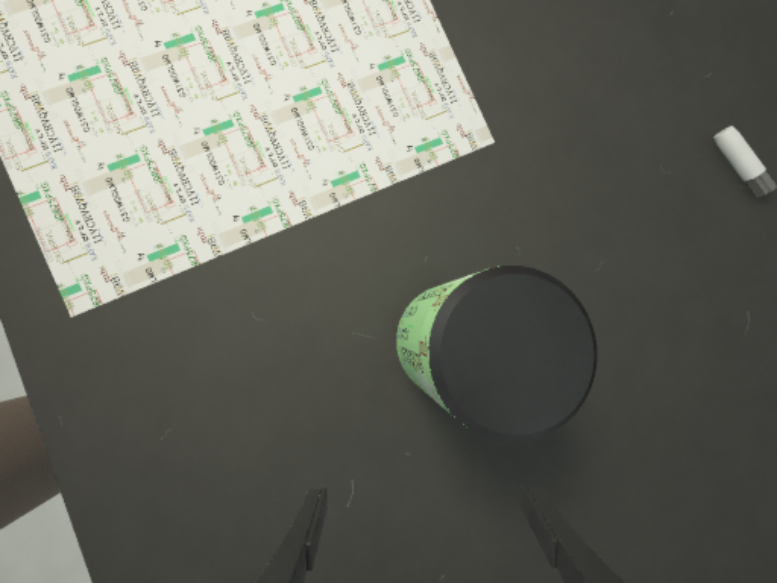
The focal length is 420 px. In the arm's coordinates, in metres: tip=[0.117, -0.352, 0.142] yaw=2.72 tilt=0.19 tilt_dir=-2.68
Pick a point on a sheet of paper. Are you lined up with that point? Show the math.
Sheet of paper: pixel (213, 123)
Spot straight below the gripper: (386, 415)
Gap right in the image: about -0.110 m
Gap up in the image: about 0.193 m
Image right, in the arm's axes = (cos(yaw), sin(yaw)) = (cos(2.72), sin(2.72)) = (-0.912, 0.409)
Image up, in the arm's axes = (-sin(yaw), cos(yaw)) = (-0.409, -0.912)
Move = gap right * image right + gap up * image up = -0.110 * (-0.912, 0.409) + 0.193 * (-0.409, -0.912) = (0.021, -0.221) m
New position = tip + move = (0.117, -0.352) + (0.021, -0.221) = (0.138, -0.573) m
Distance to move = sqrt(0.021^2 + (-0.221)^2) = 0.222 m
Lined up (within 0.02 m)? 0.222 >= 0.02, so no
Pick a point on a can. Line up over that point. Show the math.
Can: pixel (501, 351)
Spot straight below the gripper: (386, 415)
Gap right in the image: about 0.037 m
Gap up in the image: about 0.049 m
Image right, in the arm's axes = (cos(yaw), sin(yaw)) = (cos(2.72), sin(2.72)) = (-0.912, 0.409)
Image up, in the arm's axes = (-sin(yaw), cos(yaw)) = (-0.409, -0.912)
Move = gap right * image right + gap up * image up = 0.037 * (-0.912, 0.409) + 0.049 * (-0.409, -0.912) = (-0.054, -0.030) m
New position = tip + move = (0.117, -0.352) + (-0.054, -0.030) = (0.063, -0.382) m
Distance to move = sqrt((-0.054)^2 + (-0.030)^2) = 0.062 m
Lined up before the move (within 0.02 m)? 0.062 >= 0.02, so no
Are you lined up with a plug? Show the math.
Plug: pixel (744, 161)
Spot straight below the gripper: (386, 415)
Gap right in the image: about 0.263 m
Gap up in the image: about 0.172 m
Image right, in the arm's axes = (cos(yaw), sin(yaw)) = (cos(2.72), sin(2.72)) = (-0.912, 0.409)
Image up, in the arm's axes = (-sin(yaw), cos(yaw)) = (-0.409, -0.912)
Move = gap right * image right + gap up * image up = 0.263 * (-0.912, 0.409) + 0.172 * (-0.409, -0.912) = (-0.310, -0.049) m
New position = tip + move = (0.117, -0.352) + (-0.310, -0.049) = (-0.193, -0.401) m
Distance to move = sqrt((-0.310)^2 + (-0.049)^2) = 0.314 m
Lined up (within 0.02 m)? 0.314 >= 0.02, so no
